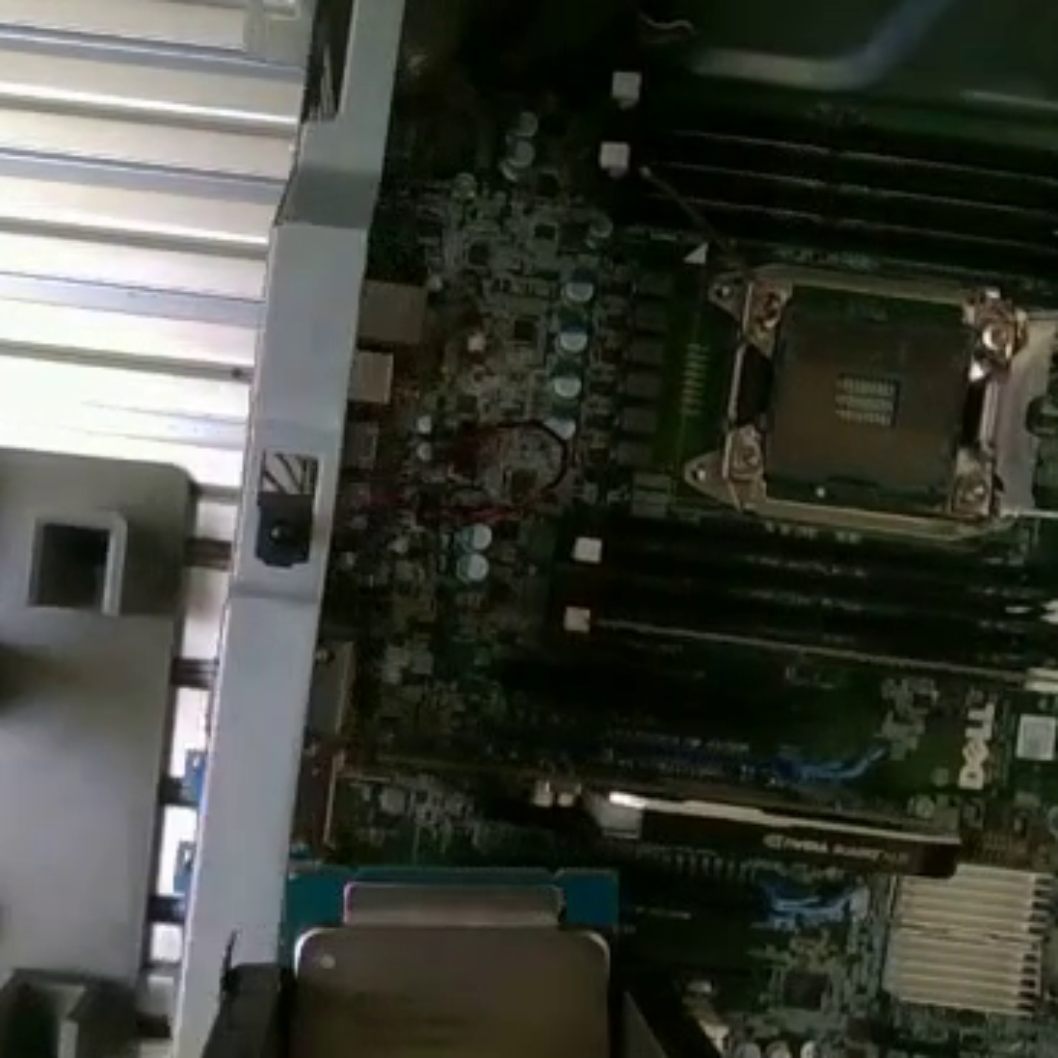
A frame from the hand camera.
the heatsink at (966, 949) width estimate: 0.05 m.
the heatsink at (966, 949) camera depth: 0.35 m.
